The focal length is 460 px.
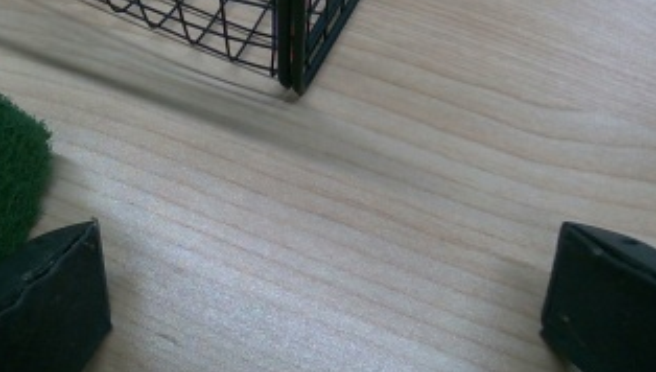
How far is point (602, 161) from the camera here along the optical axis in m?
0.121

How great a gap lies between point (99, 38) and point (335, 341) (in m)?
0.109

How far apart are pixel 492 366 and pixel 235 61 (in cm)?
10.0

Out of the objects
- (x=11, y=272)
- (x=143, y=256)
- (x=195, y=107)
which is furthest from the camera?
(x=195, y=107)

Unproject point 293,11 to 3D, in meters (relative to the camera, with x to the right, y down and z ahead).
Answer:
(-0.008, -0.037, 0.099)

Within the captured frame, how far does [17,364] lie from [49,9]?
0.122 m

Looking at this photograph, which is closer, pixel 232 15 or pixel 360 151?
pixel 360 151

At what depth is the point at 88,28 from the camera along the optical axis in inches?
5.21

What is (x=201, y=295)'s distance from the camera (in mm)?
96

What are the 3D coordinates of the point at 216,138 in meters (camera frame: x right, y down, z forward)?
(-0.029, -0.012, 0.116)

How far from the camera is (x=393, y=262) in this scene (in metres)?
0.103

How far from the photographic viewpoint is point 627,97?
0.132m

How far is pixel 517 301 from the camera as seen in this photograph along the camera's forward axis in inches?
3.96

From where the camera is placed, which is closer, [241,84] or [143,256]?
[143,256]

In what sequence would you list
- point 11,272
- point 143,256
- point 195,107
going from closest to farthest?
point 11,272
point 143,256
point 195,107

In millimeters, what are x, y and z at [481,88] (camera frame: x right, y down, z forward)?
(42, -26, 130)

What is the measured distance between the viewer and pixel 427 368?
92mm

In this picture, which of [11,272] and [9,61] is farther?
[9,61]

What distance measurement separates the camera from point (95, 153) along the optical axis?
0.364ft

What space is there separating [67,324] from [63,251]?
0.011 m

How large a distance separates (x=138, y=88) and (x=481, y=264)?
99mm

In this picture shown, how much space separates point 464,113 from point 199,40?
7.7 centimetres

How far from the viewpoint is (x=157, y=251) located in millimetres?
100
